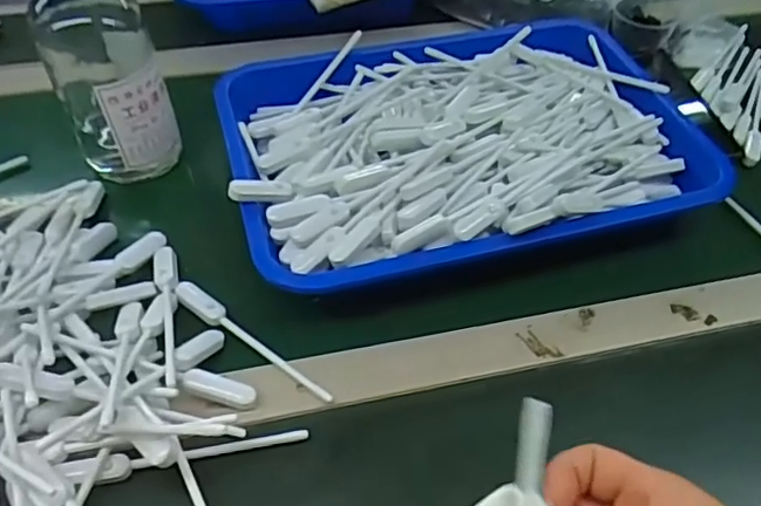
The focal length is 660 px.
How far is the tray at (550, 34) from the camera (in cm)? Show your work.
Edge pixels: (247, 248), (723, 152)
Actual span: about 39.2 cm
Apparent span = sqrt((723 - 247)^2 + (248 - 152)^2) = 486 px
Distance from the camera = focal length * actual span / apparent span = 660 * 39.2 / 486 = 53.2 cm
